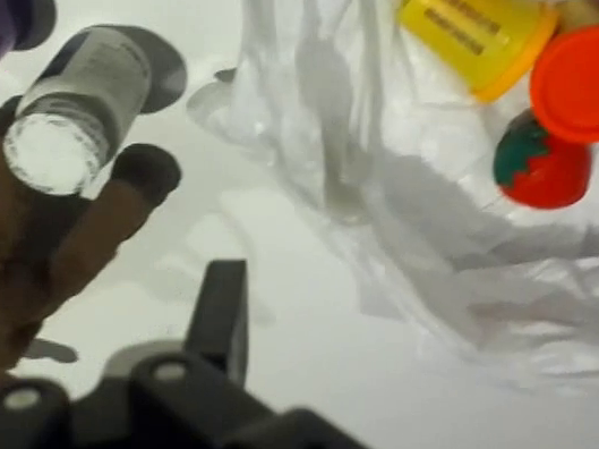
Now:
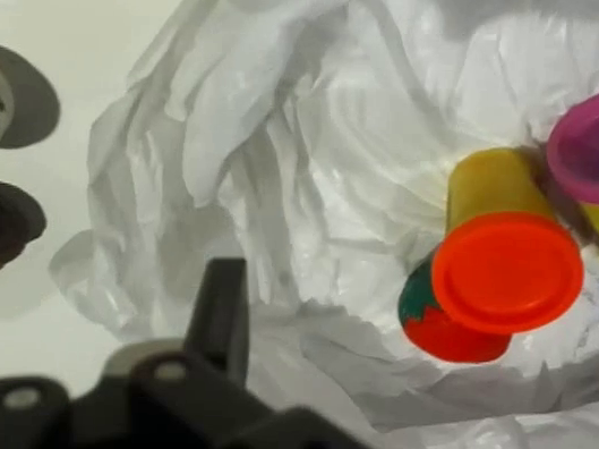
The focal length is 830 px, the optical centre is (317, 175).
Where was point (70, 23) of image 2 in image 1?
out of view
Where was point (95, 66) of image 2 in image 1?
[214, 32]
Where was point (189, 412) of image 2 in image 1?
on the gripper
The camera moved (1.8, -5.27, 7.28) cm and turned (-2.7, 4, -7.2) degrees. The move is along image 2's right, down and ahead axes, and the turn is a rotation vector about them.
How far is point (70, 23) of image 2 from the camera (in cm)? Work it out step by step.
In image 1: out of view, so can't triangulate
Depth: about 30.8 cm
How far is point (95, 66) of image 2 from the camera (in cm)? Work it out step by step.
In image 1: (214, 32)
Lens distortion: small
With the camera's turn undone = (214, 32) rotated by (2.7, -4, 7.2) degrees = (175, -26)
Shift in y = -26 - 66 = -92 px
Pixels from centre = -26 - 175 = -201 px
Depth = (focal length * move down - pixels from centre * move ahead) / shift = (830 * (-5.27) - (-201) * 7.28) / (-92) = (-4374.1 - (-1463.28)) / (-92) = -2910.82 / (-92) = 31.6 cm
